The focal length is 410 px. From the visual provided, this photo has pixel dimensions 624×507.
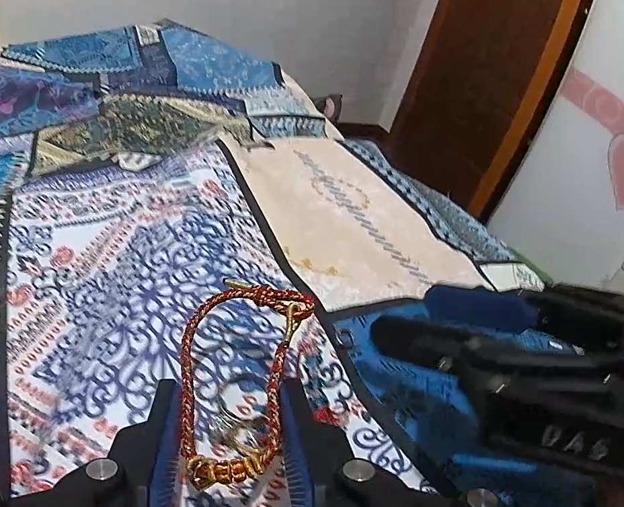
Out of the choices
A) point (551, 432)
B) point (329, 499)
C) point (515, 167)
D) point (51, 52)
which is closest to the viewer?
point (329, 499)

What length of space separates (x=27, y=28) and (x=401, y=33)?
1.744 metres

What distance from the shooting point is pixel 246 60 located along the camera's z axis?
2.329 ft

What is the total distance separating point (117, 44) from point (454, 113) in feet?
5.420

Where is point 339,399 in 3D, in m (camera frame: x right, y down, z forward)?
(0.013, 0.059, 0.163)

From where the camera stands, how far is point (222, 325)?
0.561 feet

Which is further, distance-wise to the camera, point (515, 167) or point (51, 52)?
point (515, 167)

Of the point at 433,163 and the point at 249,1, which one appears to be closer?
the point at 249,1

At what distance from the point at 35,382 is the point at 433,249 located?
11.29 inches

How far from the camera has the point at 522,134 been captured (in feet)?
3.587

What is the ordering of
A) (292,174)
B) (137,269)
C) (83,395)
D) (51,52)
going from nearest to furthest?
(83,395) < (137,269) < (292,174) < (51,52)

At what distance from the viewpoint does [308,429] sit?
0.309 ft

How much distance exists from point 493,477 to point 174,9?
5.183 ft

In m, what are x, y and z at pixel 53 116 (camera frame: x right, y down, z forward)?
(-0.349, -0.203, 0.474)

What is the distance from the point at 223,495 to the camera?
11.7cm

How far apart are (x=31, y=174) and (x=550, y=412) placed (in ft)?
1.224

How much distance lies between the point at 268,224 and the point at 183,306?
0.306ft

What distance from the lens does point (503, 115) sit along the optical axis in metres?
1.623

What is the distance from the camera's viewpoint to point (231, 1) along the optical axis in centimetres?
135.7

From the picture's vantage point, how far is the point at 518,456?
0.325 feet

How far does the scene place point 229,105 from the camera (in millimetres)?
578

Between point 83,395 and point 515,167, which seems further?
point 515,167

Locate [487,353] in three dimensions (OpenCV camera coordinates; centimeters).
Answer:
(5.6, 3.0, 11.9)
